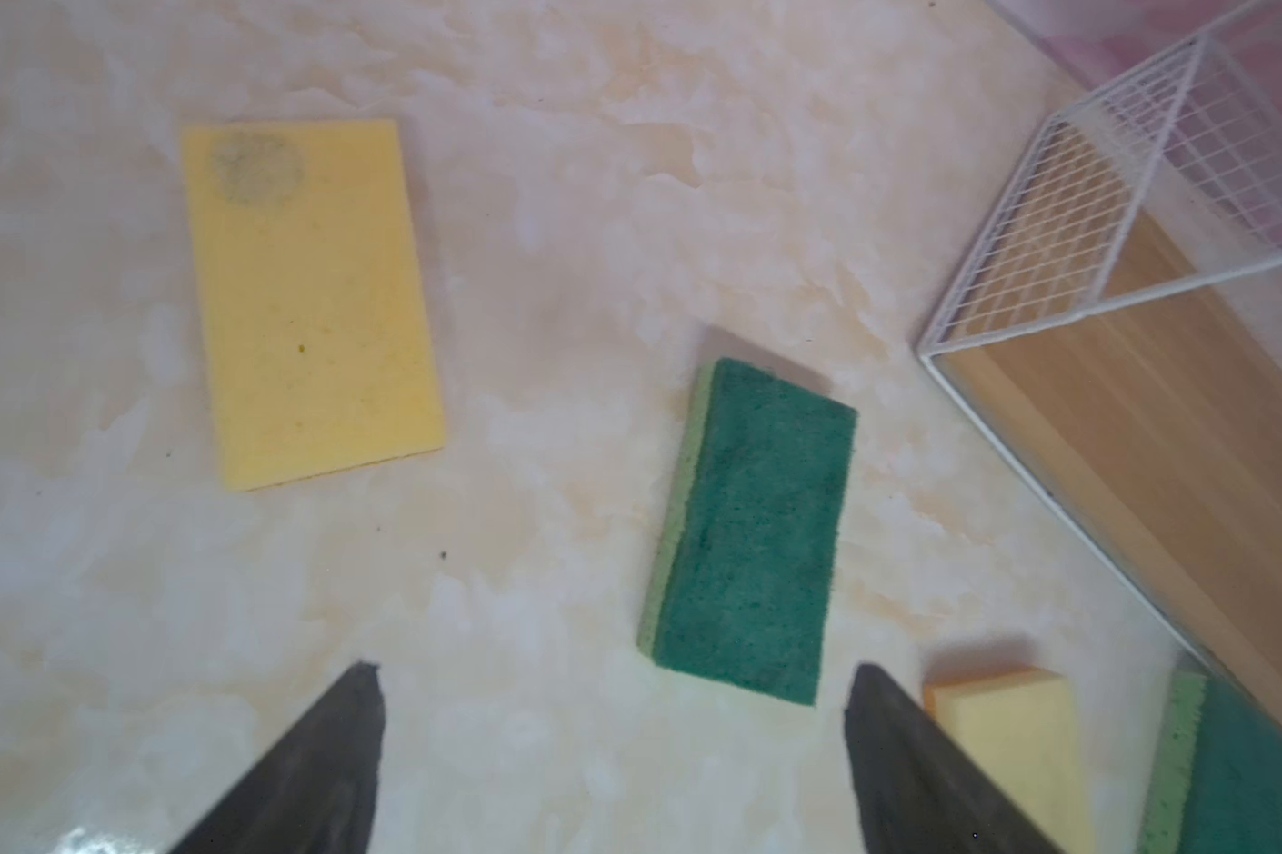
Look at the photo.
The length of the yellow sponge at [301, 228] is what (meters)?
Maybe 0.114 m.

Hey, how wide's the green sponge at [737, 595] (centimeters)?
I'd estimate 7.1 cm.

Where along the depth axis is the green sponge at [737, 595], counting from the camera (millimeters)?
Looks like 234 mm.

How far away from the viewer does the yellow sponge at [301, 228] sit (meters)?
That's 0.209 m.

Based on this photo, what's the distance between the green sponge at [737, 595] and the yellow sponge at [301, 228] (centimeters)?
Looks like 20.1 cm.

